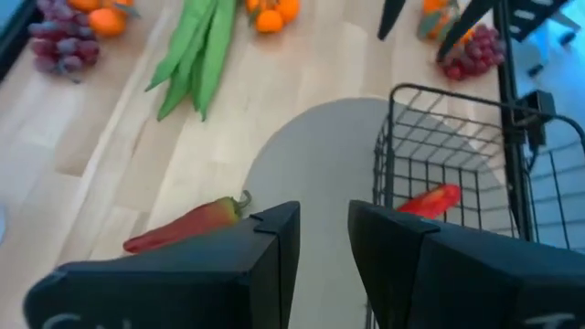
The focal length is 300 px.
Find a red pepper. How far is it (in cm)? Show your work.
Location: (431, 204)
Edge pixels: (425, 193), (438, 215)
Apparent size = √((438 - 425)² + (215 - 193)²) = 26 px
Physical size ≈ 3.1 cm
Distance = focal length × physical size / apparent size = 300 × 3.1 / 26 = 35.8 cm
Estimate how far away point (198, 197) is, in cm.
36.7
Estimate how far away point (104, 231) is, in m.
0.337
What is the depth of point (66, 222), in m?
0.335
